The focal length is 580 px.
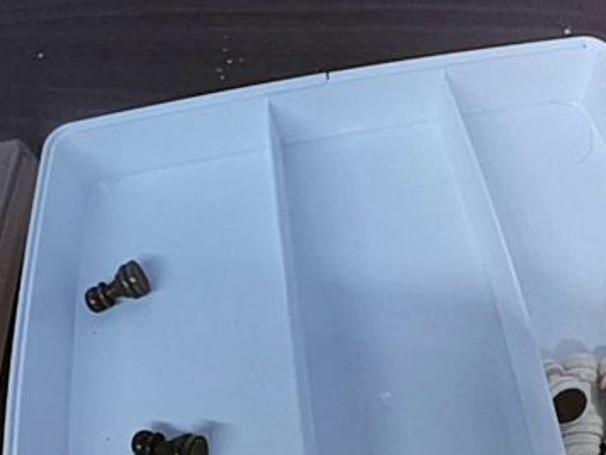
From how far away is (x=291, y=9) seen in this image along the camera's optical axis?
0.341 m

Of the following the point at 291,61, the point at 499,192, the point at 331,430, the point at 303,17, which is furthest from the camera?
the point at 303,17

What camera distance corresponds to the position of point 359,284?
0.233 meters

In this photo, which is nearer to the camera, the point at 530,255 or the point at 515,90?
the point at 530,255

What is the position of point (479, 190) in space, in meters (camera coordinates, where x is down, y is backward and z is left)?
(-0.014, -0.226, -0.072)

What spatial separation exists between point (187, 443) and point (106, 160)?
144 millimetres

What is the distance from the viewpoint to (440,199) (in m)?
0.249

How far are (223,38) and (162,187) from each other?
11.5cm

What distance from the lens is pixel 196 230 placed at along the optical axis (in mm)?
257

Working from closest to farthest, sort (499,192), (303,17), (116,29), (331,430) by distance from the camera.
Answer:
1. (331,430)
2. (499,192)
3. (303,17)
4. (116,29)

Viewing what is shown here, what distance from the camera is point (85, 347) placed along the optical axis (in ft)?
0.765

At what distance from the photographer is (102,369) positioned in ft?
0.744

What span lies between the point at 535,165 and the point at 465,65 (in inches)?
2.21

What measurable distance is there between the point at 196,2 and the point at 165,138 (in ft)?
0.476

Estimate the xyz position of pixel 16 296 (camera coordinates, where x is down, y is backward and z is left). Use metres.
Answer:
(0.035, -0.257, 0.140)

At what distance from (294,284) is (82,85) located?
0.646ft

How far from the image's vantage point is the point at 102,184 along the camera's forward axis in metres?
0.277

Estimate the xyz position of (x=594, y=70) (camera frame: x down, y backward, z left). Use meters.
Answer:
(-0.073, -0.245, -0.140)

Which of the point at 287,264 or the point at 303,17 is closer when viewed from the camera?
the point at 287,264

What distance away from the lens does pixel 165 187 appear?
0.894ft

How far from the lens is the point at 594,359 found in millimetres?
191

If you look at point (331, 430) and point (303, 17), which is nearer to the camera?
point (331, 430)
